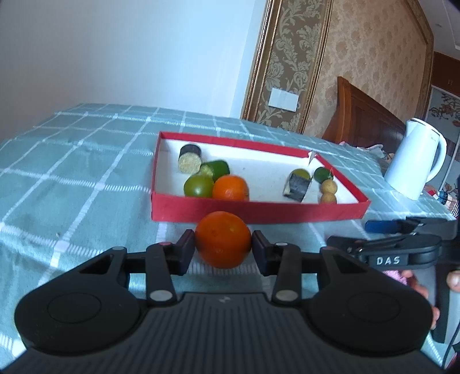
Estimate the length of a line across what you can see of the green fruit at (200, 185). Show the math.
Actual span ≈ 3.2 cm
Opposite edges: (184, 184), (213, 186)
Span in pixels = √((213 − 184)² + (186 − 184)²) = 29 px
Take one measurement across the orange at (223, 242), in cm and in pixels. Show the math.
Actual span ≈ 3.9 cm
Opposite edges: (223, 211), (223, 268)
Span in pixels = 268 − 211 = 57 px
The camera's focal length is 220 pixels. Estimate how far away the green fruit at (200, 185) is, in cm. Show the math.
Depth = focal length × actual span ÷ span in pixels = 220 × 3.2 ÷ 29 = 24.3 cm
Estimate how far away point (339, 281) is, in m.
0.062
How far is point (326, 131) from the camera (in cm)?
120.9
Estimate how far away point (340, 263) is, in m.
0.081
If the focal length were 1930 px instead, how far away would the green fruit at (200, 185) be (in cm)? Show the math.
Depth = focal length × actual span ÷ span in pixels = 1930 × 3.2 ÷ 29 = 213.0 cm
